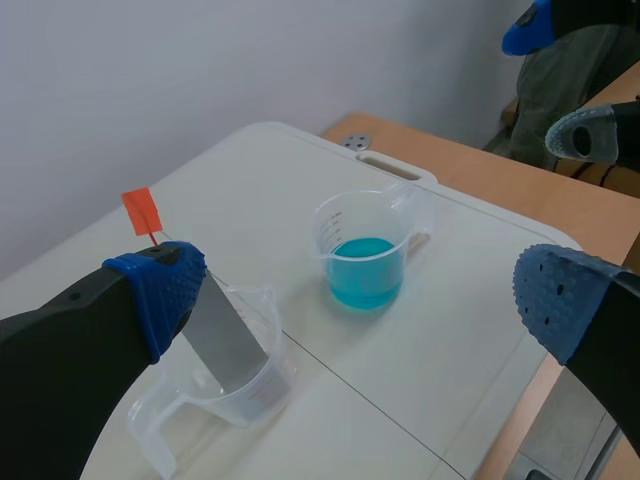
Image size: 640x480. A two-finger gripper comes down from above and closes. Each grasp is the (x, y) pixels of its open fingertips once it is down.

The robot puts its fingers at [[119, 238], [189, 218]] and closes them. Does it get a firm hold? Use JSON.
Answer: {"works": true}

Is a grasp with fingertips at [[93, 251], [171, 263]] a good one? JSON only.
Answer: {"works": false, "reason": "misses"}

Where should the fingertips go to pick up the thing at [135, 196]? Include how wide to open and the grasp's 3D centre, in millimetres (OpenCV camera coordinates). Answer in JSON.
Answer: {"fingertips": [[126, 240], [182, 220]], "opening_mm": 40, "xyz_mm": [-117, -12, 272]}

